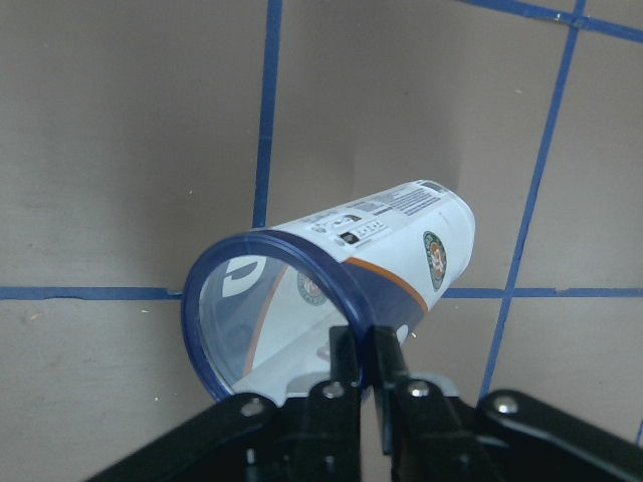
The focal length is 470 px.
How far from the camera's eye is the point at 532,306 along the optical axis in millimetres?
456

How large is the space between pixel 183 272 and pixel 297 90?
0.513ft

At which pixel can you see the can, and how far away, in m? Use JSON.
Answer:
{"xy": [393, 252], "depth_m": 0.187}

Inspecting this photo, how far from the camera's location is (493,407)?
105mm

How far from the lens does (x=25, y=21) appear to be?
0.901 ft

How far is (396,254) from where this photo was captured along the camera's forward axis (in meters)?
0.188

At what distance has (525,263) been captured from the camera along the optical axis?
0.437 m

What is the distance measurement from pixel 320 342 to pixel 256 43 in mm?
209

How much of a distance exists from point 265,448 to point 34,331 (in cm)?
30.0

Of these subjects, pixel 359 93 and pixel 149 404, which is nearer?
pixel 359 93

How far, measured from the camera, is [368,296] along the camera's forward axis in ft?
0.526

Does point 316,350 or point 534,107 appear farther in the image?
point 534,107

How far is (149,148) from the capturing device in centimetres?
31.5

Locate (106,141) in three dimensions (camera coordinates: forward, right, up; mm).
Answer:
(307, -145, 64)

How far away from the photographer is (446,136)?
374 mm

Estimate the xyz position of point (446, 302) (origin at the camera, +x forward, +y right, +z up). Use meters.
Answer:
(0.425, 0.106, -0.058)

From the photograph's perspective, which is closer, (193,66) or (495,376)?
(193,66)

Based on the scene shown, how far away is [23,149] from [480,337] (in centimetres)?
40.1
